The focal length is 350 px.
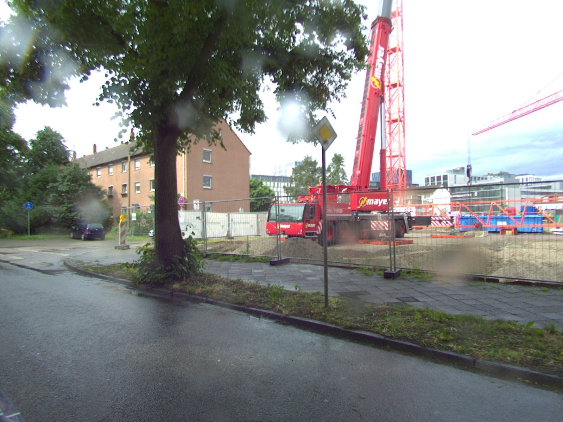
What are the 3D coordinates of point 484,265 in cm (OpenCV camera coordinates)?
(1018, 267, 1826)

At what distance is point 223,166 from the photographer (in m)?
39.1

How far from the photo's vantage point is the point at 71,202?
31169 millimetres

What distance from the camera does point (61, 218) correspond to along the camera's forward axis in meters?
30.5

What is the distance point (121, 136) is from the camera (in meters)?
7.70

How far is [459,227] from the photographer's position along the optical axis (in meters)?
35.3

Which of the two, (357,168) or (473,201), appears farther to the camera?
(473,201)

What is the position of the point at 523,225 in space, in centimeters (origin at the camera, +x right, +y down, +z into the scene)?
(2040, 119, 3092)

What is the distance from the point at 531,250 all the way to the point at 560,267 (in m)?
3.88

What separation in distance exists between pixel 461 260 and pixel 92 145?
5809 cm

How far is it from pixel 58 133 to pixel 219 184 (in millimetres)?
21536

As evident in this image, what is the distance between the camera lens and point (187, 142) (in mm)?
8958

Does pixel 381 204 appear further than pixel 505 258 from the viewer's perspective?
Yes

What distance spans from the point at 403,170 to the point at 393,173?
136 centimetres

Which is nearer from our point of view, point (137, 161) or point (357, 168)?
point (357, 168)

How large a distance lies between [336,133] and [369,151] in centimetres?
2283

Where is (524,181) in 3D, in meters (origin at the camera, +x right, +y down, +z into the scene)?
(4.49, -0.52, 6.75)

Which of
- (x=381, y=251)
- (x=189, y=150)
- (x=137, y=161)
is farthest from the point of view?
(x=137, y=161)

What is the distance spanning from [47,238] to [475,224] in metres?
36.9

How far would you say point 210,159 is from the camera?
37.7 metres

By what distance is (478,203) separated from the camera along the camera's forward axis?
33338mm

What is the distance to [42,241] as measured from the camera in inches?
1083

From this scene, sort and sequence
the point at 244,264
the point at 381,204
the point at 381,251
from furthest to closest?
the point at 381,204 → the point at 381,251 → the point at 244,264
